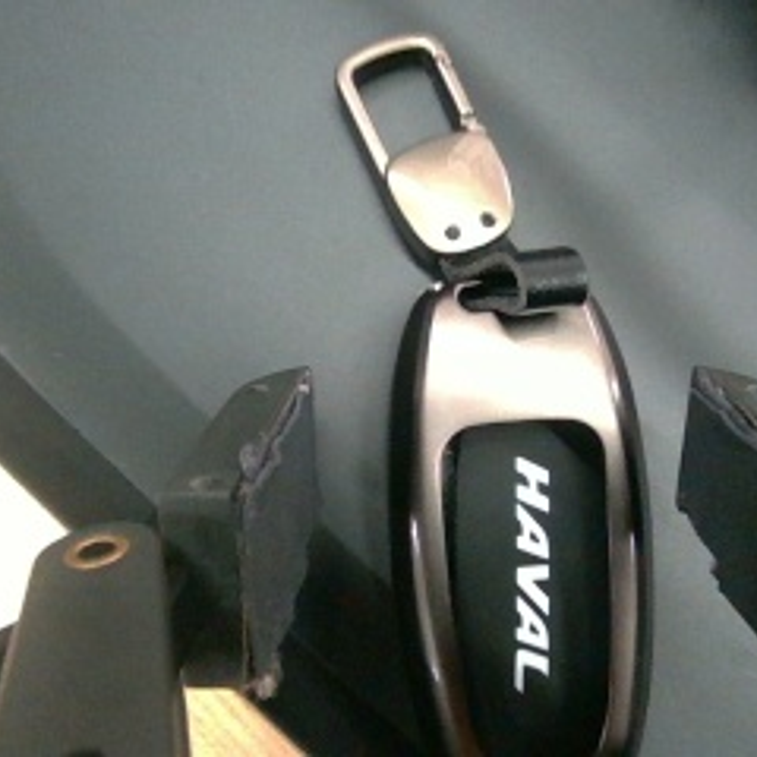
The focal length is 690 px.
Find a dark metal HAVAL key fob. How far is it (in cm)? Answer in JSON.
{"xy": [518, 474], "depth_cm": 10.7}
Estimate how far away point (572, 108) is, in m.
0.131
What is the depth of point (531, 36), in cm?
13.2
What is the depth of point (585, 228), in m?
0.129
